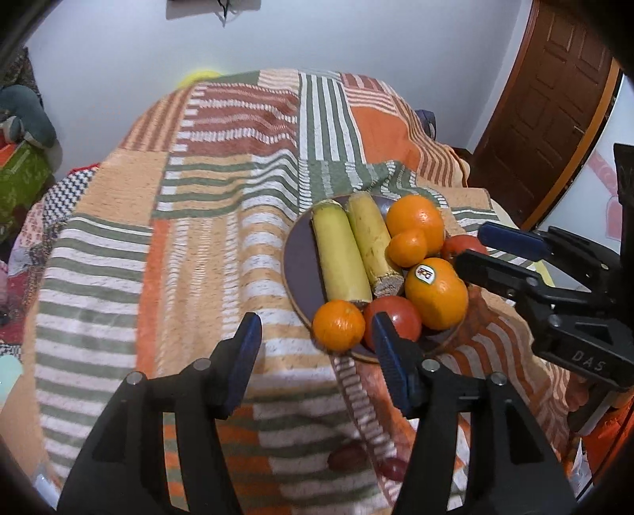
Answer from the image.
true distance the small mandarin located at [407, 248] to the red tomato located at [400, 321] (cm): 6
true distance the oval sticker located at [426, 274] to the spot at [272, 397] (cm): 15
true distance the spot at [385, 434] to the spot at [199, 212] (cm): 29
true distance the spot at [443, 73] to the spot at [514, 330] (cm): 172
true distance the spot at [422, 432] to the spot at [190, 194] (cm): 31
